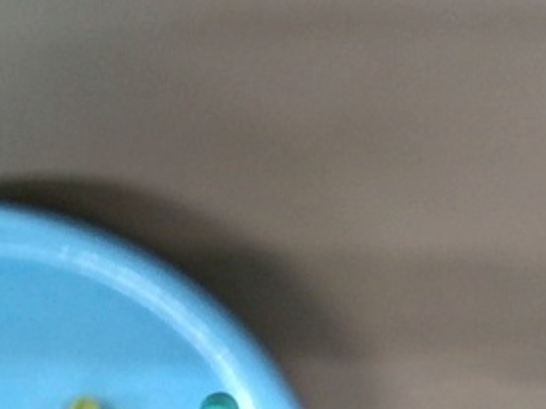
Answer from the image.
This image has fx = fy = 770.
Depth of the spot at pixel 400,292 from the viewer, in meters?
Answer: Approximately 0.220 m
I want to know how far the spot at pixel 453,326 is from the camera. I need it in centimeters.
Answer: Approximately 22.2 cm
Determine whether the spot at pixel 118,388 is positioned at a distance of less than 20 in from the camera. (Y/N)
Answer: Y
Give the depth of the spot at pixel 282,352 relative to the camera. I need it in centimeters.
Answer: Approximately 23.6 cm
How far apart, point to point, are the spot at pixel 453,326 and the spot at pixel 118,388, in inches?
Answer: Approximately 4.2 in
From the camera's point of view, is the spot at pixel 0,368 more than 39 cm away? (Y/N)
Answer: N
